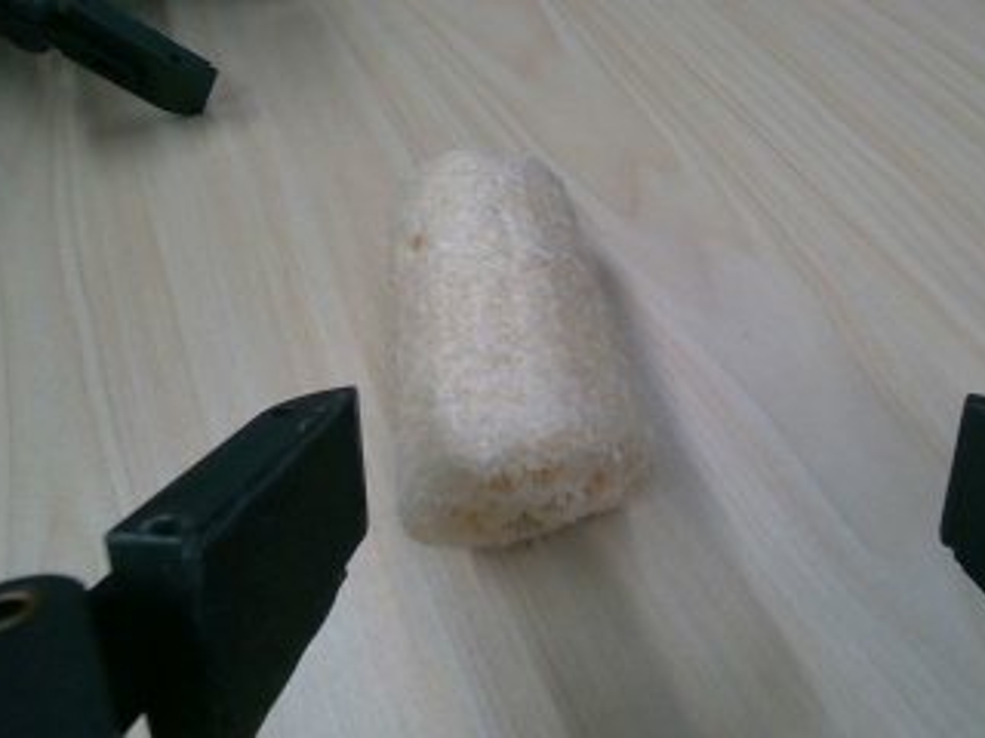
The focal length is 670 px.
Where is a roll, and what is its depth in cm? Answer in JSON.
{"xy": [512, 370], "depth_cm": 11.8}
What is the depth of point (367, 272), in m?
0.195
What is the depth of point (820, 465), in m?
0.157
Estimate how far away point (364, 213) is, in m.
0.207
